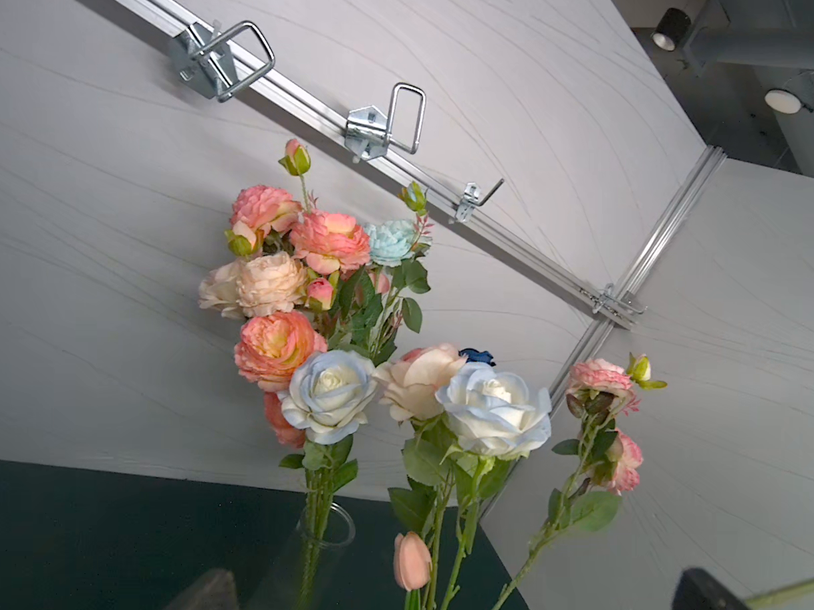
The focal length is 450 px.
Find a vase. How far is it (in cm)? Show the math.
Location: (280, 606)
Edges: (263, 578), (317, 604)
Size in the image = sqrt((317 - 263)^2 + (604 - 578)^2) = 60 px
Real size: about 6.9 cm
Depth = focal length * real size / size in the image = 450 * 6.9 / 60 = 51.8 cm
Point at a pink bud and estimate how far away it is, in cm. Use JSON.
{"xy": [409, 546], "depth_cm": 40.2}
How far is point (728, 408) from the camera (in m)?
0.79
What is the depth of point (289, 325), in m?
0.40
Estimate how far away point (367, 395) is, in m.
0.38
